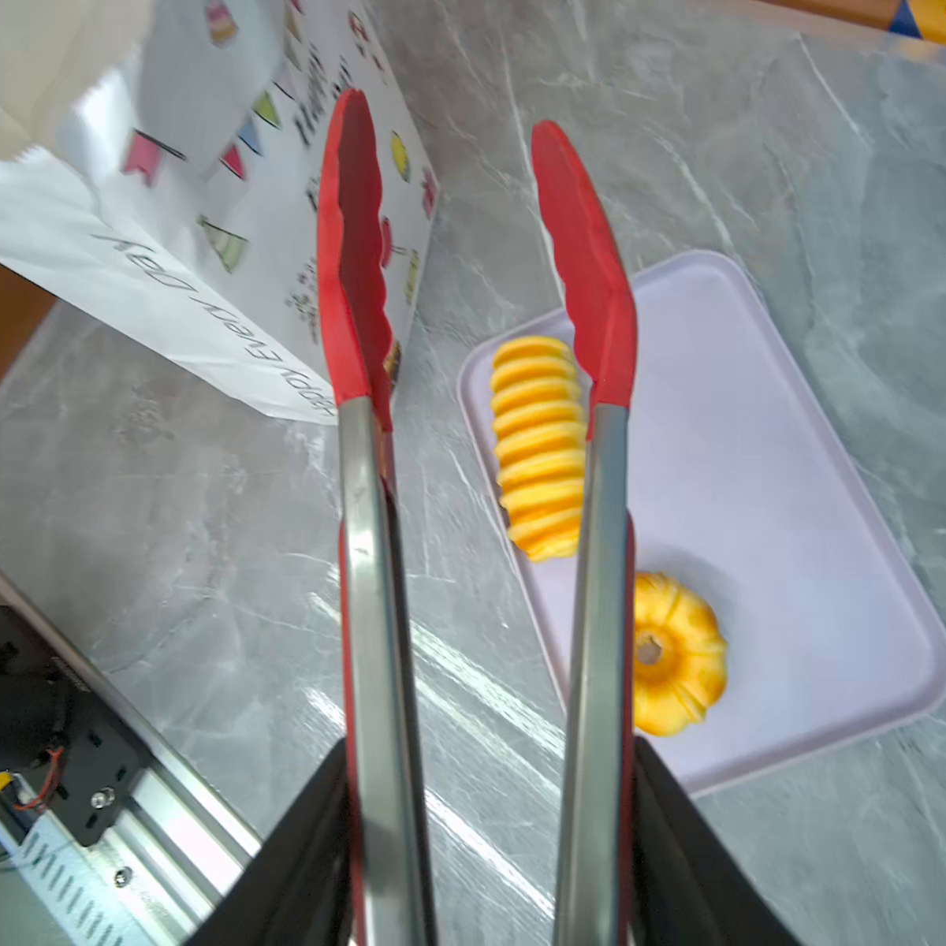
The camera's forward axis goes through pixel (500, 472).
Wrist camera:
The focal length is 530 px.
**Relative to the gripper's fingertips, what are the x, y and z of the yellow ridged pastry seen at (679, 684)? Camera axes x right, y down, z forward; units centimeters.**
(10.2, 6.4, 19.7)

